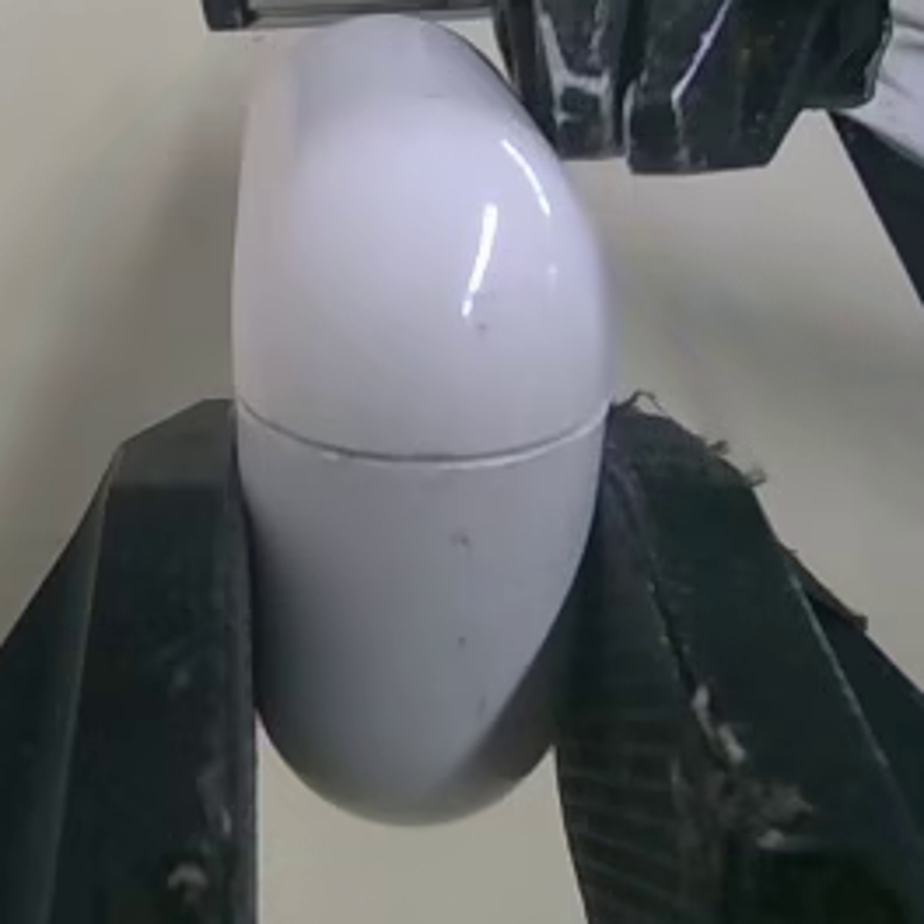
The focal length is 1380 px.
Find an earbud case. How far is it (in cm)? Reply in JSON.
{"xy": [421, 537], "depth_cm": 6.9}
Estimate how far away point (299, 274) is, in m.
0.07
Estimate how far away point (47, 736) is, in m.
0.06
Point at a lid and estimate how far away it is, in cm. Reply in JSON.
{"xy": [421, 225], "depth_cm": 7.0}
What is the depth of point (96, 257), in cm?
25.7
